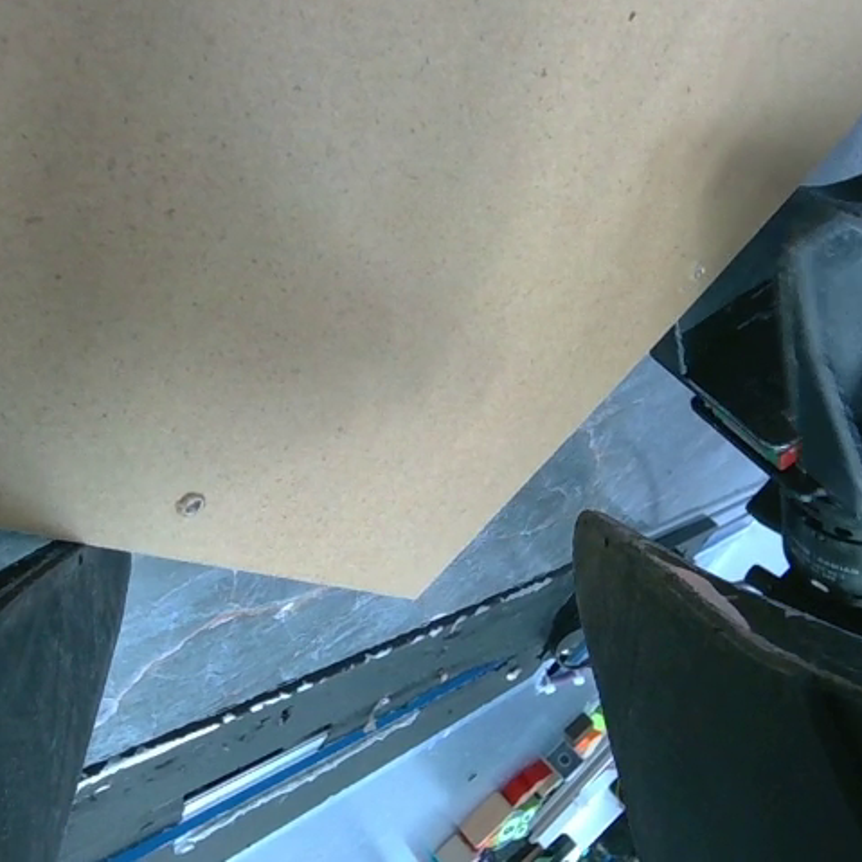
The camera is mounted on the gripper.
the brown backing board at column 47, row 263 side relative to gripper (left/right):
Left
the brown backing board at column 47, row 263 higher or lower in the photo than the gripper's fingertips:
Higher
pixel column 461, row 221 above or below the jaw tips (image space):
Above
